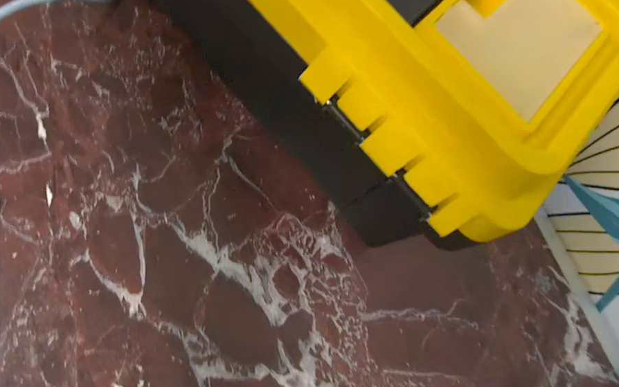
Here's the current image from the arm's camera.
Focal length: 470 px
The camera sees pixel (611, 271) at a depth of 49cm.
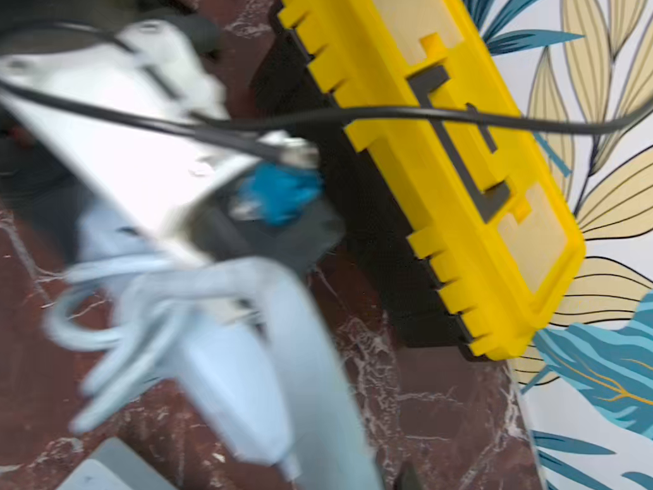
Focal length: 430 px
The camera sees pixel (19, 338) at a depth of 34cm.
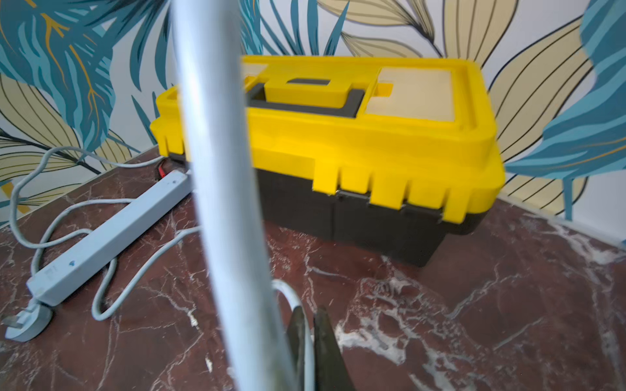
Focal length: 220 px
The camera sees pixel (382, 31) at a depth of 36cm.
